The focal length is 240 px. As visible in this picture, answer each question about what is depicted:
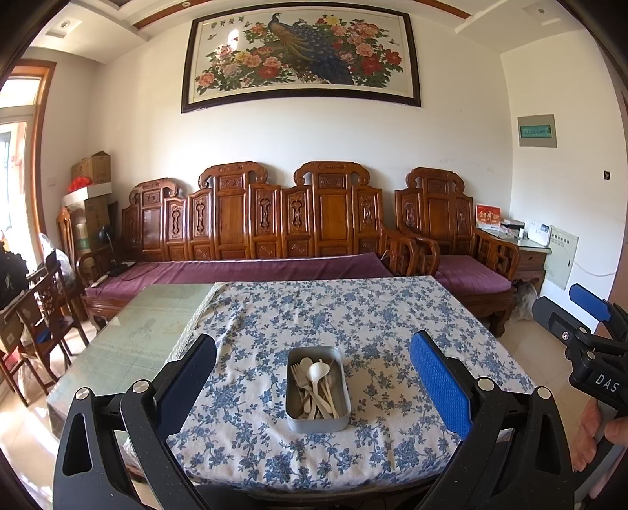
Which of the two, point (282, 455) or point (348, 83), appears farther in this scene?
point (348, 83)

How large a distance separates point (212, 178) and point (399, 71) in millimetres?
1641

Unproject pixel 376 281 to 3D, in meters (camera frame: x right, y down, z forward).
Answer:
(0.273, 0.063, 1.014)

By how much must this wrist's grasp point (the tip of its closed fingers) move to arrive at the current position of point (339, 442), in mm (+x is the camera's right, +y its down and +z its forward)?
(49, 294, 234)

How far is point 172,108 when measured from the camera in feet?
4.449

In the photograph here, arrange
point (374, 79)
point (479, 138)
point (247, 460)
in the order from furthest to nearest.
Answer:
point (479, 138) → point (374, 79) → point (247, 460)

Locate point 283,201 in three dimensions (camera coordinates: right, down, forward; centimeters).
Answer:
(-20.5, -44.9, 160.0)

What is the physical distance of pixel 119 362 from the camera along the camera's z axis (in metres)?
0.498

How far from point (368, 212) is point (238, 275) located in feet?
3.160

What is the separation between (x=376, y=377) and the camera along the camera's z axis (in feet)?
1.702

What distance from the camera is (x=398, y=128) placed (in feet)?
4.885

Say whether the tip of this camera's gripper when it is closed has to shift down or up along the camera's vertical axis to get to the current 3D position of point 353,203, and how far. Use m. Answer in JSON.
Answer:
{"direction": "up", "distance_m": 0.473}

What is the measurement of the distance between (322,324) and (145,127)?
2056 mm

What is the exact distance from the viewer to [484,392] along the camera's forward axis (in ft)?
0.202

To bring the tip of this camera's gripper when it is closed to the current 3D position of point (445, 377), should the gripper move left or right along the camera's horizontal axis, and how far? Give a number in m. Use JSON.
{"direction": "right", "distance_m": 0.052}

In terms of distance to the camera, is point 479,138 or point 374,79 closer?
point 374,79

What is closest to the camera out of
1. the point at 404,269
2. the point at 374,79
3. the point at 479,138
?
the point at 404,269

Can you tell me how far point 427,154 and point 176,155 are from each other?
1.933 m

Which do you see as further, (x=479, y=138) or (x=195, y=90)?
(x=479, y=138)

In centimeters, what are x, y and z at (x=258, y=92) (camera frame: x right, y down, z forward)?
(-39.7, -124.9, 136.5)

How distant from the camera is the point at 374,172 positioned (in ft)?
5.270

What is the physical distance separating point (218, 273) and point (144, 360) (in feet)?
2.955

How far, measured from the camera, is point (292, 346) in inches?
25.02

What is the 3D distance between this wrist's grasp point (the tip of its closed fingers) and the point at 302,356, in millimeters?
469

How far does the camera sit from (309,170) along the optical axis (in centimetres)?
155.8

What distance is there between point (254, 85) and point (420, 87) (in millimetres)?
1262

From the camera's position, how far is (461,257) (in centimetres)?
155.6
